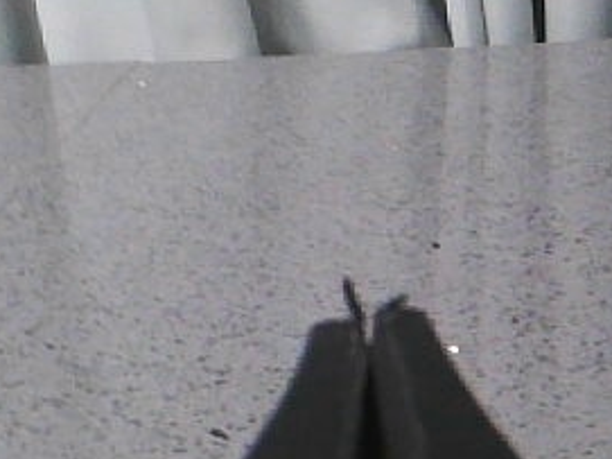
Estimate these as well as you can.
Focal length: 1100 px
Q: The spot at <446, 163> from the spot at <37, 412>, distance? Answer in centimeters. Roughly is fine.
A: 21 cm.
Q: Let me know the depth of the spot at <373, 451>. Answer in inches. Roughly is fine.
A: 4 in.
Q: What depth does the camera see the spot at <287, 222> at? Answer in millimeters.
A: 432 mm.
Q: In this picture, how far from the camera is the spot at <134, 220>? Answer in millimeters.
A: 449 mm.
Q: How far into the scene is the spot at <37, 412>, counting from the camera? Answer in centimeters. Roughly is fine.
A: 33 cm.
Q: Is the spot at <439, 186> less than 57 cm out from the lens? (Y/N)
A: Y.
